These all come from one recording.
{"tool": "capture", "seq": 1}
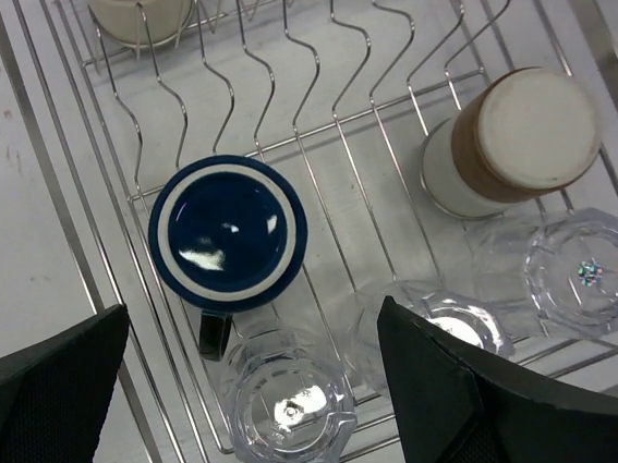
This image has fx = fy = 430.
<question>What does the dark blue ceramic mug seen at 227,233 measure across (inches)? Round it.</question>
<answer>Approximately 3 inches</answer>
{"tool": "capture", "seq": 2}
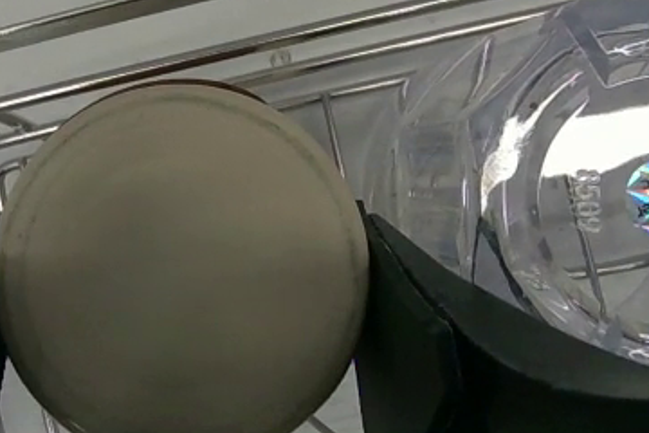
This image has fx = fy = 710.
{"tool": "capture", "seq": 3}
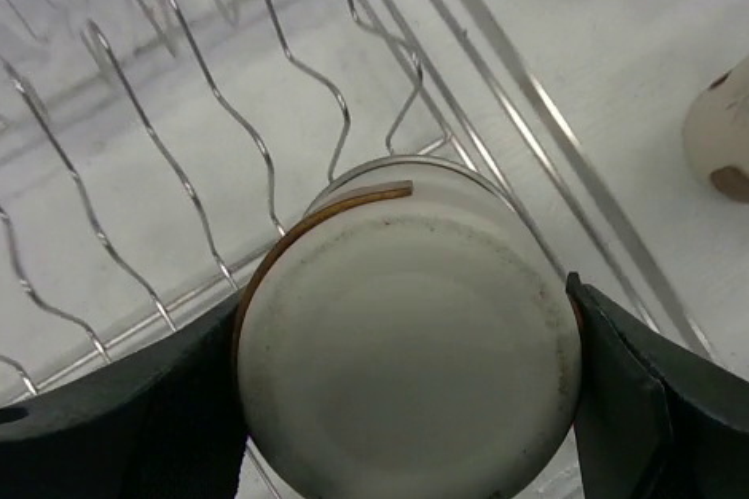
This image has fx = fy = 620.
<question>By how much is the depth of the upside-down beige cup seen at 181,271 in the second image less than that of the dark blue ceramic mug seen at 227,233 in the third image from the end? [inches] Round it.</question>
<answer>4 inches</answer>
